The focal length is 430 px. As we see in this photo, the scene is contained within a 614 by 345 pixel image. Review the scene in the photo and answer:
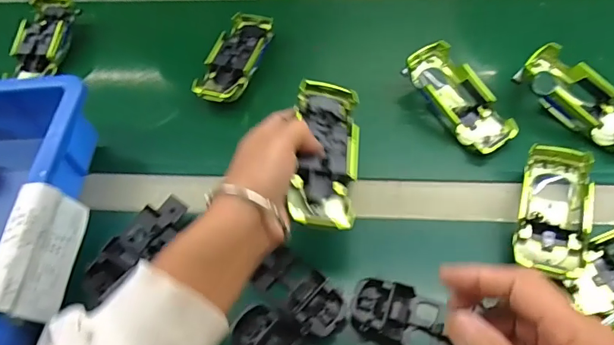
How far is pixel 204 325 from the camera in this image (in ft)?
0.91

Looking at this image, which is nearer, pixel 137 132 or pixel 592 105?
pixel 592 105

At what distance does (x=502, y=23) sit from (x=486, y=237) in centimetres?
32.8

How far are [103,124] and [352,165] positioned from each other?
30.2cm

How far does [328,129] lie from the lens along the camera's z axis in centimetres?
37.6

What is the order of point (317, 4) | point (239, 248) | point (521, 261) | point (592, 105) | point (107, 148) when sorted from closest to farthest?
1. point (239, 248)
2. point (521, 261)
3. point (592, 105)
4. point (107, 148)
5. point (317, 4)

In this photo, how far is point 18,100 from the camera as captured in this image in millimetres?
461

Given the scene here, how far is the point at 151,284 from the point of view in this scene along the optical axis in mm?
260

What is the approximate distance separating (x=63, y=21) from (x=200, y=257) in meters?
0.47

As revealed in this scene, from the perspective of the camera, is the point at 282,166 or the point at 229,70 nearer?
the point at 282,166

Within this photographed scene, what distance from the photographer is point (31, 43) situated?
1.835 ft

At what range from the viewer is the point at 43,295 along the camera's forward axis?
35.7 centimetres

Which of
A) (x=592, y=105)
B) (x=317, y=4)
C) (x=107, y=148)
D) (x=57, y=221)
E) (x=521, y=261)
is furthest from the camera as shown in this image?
(x=317, y=4)

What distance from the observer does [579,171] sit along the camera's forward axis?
0.39 metres

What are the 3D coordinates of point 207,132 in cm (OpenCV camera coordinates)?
(-12.0, -4.9, 53.0)

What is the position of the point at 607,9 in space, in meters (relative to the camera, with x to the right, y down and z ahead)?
(0.398, -0.216, 0.549)

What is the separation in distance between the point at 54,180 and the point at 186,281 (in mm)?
199

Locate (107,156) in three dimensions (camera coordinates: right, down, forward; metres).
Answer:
(-0.228, -0.019, 0.507)

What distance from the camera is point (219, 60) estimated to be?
1.675ft

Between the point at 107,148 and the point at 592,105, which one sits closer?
the point at 592,105

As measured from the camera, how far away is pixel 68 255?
15.12 inches

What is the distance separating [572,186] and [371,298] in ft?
0.69
